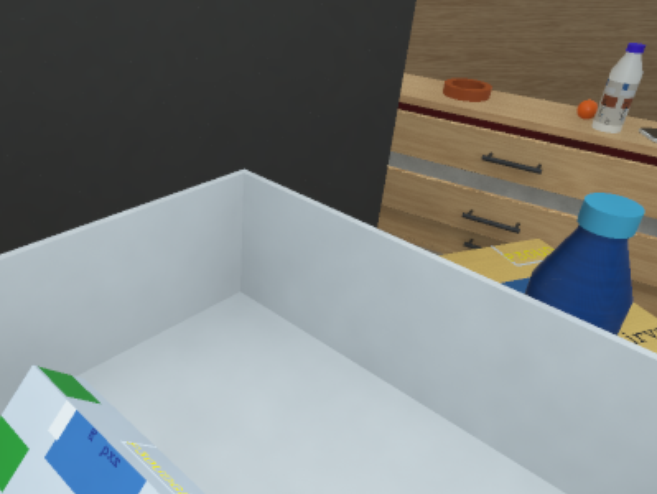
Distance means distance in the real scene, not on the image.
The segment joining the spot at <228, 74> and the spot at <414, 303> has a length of 49 centimeters.
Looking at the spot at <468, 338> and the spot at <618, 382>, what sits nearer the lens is the spot at <618, 382>.
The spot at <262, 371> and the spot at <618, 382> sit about 24 centimeters from each other.
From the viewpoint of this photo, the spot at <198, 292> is 50 centimeters away.
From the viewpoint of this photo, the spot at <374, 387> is 46 centimeters away.
